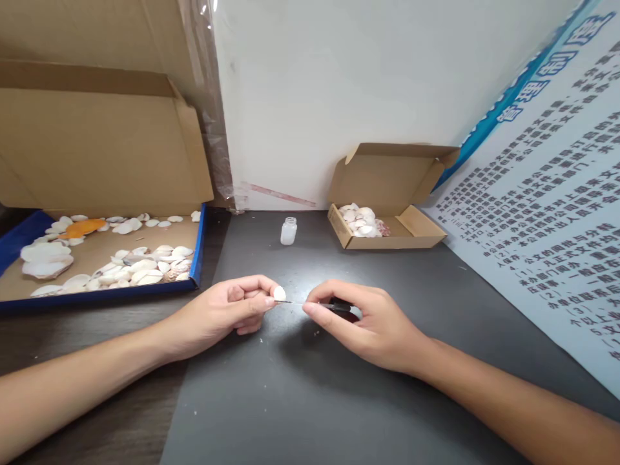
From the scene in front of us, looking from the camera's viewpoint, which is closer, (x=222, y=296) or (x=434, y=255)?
(x=222, y=296)

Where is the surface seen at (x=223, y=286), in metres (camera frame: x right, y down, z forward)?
(-0.088, 0.073, 0.198)

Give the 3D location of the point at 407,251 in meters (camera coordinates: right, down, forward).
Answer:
(0.175, 0.045, 0.400)

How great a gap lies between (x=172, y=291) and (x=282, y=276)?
148 mm

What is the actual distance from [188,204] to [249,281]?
258mm

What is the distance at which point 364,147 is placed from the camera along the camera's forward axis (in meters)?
0.314

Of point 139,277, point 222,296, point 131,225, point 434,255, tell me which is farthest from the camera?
point 434,255

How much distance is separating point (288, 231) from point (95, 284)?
0.272m

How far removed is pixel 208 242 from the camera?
327 millimetres

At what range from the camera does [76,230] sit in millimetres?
285

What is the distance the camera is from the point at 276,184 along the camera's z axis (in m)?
0.373

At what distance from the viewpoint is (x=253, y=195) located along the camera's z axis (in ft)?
1.253

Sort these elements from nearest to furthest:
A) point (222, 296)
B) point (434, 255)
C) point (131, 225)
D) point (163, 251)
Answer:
1. point (222, 296)
2. point (163, 251)
3. point (131, 225)
4. point (434, 255)

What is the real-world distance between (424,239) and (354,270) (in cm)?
15.7

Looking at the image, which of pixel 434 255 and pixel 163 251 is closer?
pixel 163 251

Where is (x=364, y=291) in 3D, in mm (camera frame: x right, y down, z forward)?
(48, 69, 191)

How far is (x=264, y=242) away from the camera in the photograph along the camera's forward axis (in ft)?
1.151

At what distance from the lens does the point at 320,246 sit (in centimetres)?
36.6

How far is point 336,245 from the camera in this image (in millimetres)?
374

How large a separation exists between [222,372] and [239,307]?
98 mm

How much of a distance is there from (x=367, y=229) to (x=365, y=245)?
52 mm

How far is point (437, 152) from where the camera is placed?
35.2 centimetres

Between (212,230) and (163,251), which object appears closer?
(163,251)
